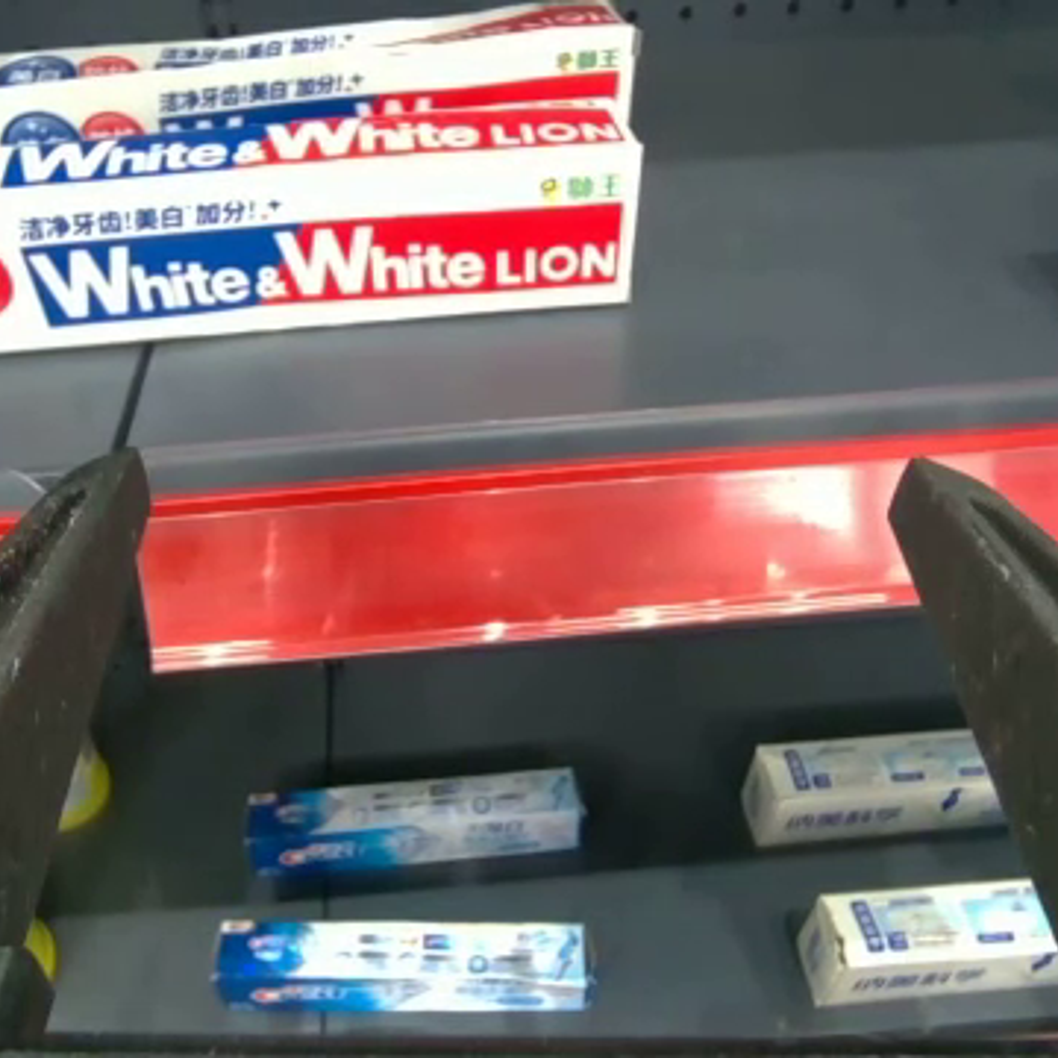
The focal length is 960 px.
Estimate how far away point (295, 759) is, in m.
0.66
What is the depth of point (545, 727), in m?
0.68
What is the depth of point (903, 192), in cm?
31.1
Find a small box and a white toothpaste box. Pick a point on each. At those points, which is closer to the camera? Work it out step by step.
Small box: at (336, 968), depth ≈ 52.0 cm
White toothpaste box: at (539, 54), depth ≈ 30.8 cm
Depths: 30.8 < 52.0
Closer to the camera: white toothpaste box
